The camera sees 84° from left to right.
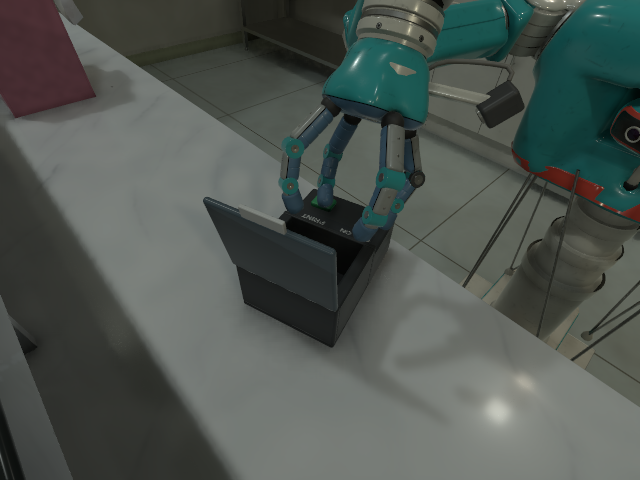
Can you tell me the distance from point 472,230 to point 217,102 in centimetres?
194.8

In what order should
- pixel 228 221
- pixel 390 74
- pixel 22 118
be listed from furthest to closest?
pixel 22 118 > pixel 228 221 > pixel 390 74

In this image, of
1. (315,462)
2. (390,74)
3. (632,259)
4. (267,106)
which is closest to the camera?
(390,74)

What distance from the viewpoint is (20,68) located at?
26.67 inches

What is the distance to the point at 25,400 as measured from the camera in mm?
131

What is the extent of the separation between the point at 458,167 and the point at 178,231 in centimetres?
190.5

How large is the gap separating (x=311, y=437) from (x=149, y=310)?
23.2cm

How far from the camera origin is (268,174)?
60.5 cm

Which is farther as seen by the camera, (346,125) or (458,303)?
(458,303)

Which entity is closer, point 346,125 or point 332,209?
point 346,125

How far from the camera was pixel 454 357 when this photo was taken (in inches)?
15.04

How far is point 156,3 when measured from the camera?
2.81 m

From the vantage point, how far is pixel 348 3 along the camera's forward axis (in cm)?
292.3

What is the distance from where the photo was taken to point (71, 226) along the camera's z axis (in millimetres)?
503

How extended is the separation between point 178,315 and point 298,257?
8.26 inches

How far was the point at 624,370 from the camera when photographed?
1.22 metres

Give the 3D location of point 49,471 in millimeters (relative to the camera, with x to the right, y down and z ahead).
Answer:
(-88, 75, 115)

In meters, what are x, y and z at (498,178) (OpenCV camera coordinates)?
(1.009, -0.348, 2.000)

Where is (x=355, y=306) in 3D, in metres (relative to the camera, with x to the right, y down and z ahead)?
(0.042, 0.078, 0.416)

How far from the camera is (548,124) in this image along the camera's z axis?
61.5cm

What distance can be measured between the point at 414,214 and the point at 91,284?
1536 mm

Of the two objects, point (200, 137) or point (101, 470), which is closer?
point (101, 470)

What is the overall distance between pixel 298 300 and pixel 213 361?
114mm
